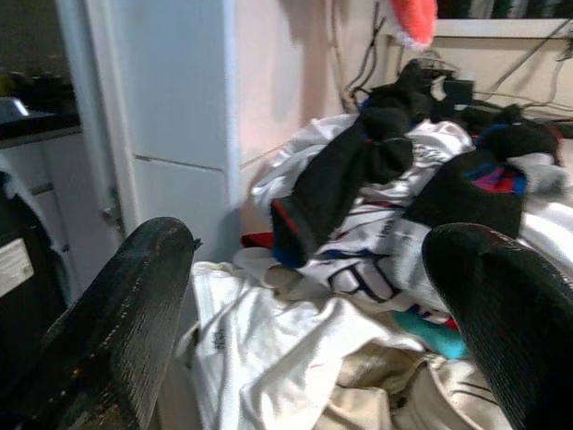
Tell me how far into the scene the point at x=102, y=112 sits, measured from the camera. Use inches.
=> approx. 15.9 in
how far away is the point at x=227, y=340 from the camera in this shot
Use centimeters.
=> approx. 27.1 cm
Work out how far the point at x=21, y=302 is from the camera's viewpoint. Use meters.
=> approx. 0.419 m
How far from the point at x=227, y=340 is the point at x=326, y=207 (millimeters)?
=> approx. 119 mm
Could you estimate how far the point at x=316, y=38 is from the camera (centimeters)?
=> approx. 51.2 cm
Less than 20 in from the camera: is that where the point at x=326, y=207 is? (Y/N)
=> Y
